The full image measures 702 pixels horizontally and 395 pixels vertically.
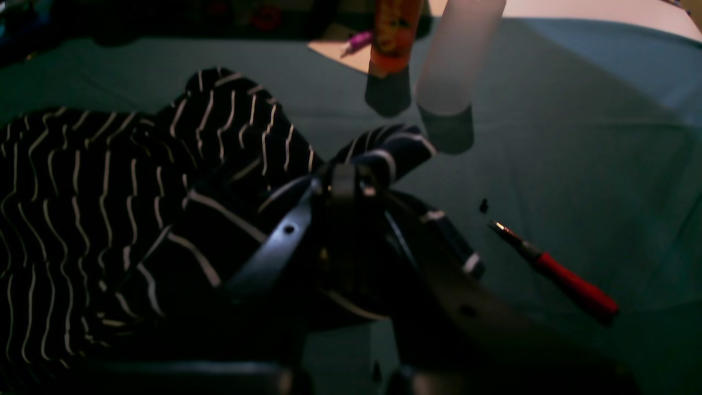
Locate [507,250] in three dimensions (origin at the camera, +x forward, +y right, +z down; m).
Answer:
(0.338, 0.176, 0.059)

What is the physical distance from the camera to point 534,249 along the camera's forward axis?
0.334m

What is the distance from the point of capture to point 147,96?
1.361 feet

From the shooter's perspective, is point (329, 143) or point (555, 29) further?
point (555, 29)

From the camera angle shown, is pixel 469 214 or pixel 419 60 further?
pixel 419 60

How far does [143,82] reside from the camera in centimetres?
42.5

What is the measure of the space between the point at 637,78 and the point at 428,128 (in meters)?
0.373

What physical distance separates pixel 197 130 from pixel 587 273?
0.471 meters

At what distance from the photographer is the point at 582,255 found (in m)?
0.340

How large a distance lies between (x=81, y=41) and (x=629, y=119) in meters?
0.836

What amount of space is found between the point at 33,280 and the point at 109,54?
13.36 inches

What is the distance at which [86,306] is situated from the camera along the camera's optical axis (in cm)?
28.3

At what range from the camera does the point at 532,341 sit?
1.92 inches

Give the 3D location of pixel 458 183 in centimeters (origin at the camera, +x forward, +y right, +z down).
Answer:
(37.4, 13.4, -1.8)

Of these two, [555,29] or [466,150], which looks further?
[555,29]

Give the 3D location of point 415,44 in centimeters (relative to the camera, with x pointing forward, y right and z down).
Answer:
(49.1, 10.5, -25.2)

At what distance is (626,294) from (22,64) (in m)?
0.848

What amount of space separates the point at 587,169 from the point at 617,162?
0.162ft

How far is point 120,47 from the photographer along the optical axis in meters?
0.454

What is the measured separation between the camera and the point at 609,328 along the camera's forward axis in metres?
0.306

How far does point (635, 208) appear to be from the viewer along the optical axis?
0.370 meters
